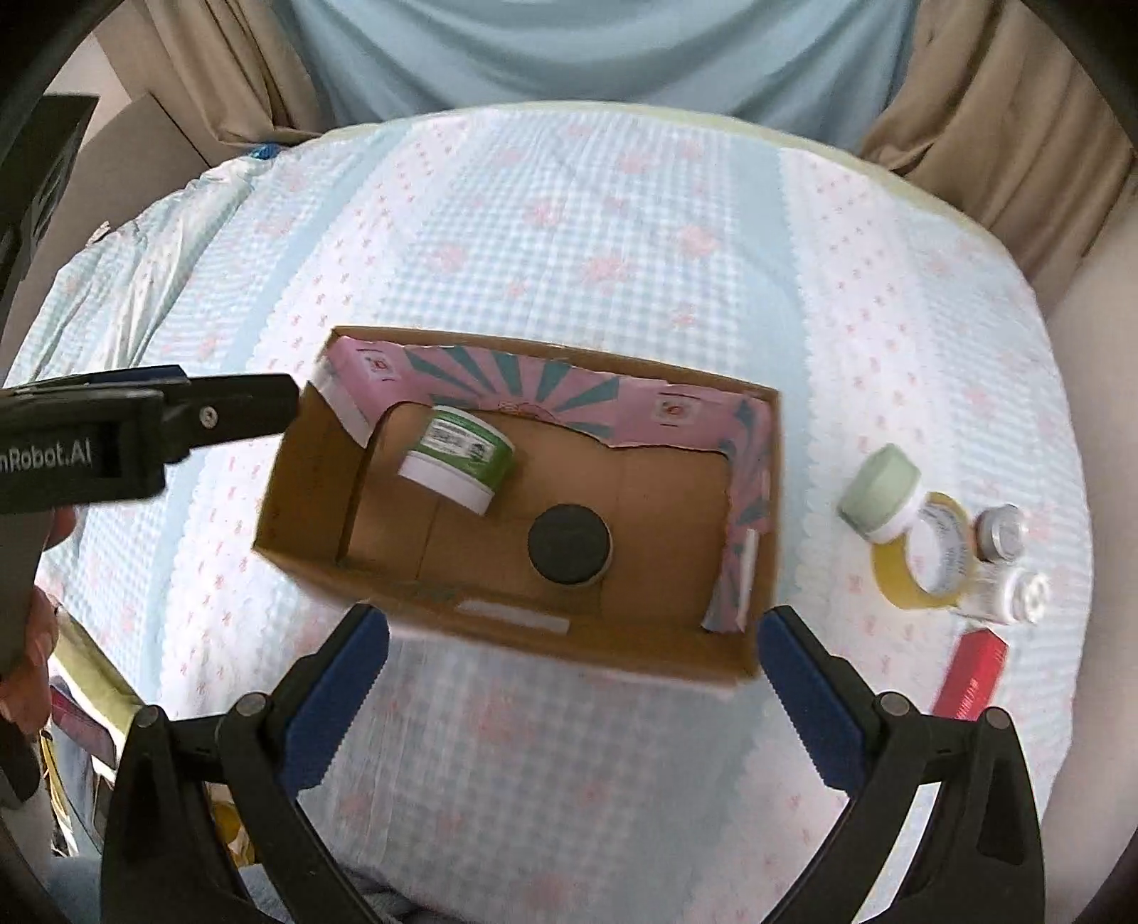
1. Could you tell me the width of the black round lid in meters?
0.05 meters
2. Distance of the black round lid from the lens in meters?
0.26 meters
